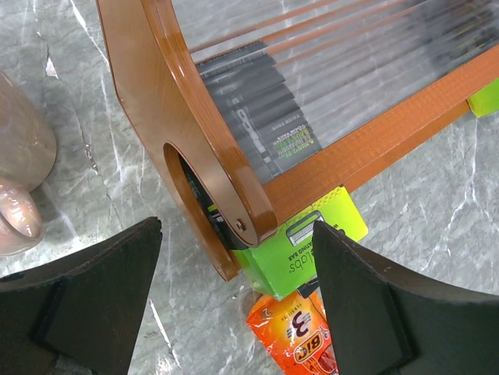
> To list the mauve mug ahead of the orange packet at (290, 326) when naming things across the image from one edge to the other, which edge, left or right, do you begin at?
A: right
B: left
B: left
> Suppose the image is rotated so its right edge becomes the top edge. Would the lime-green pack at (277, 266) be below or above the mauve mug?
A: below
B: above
B: above
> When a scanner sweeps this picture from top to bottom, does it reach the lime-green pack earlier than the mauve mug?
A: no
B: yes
A: no
